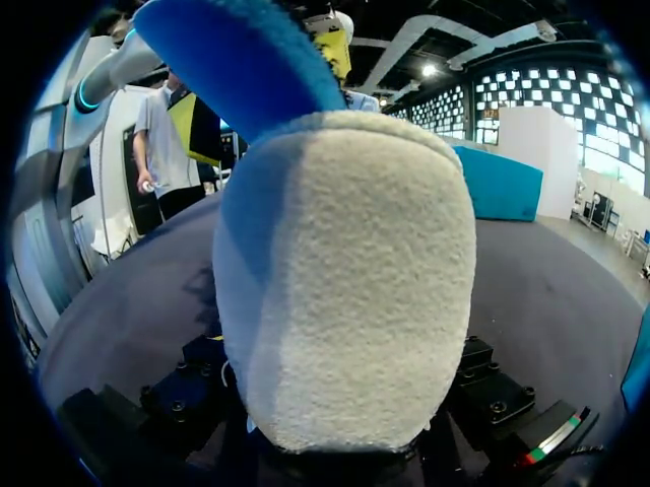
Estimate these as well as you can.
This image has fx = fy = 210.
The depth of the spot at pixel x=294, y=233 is five centimetres.
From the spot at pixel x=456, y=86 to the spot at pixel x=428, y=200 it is seven hundred sixty-one centimetres.
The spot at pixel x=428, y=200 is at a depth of five centimetres.
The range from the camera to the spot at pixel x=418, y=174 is five centimetres.
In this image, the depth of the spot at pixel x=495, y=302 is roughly sixteen centimetres.
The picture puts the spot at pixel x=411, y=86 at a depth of five hundred twenty-nine centimetres.
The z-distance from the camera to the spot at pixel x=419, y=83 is five hundred twenty-four centimetres.
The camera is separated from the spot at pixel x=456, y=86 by four hundred forty-four centimetres.
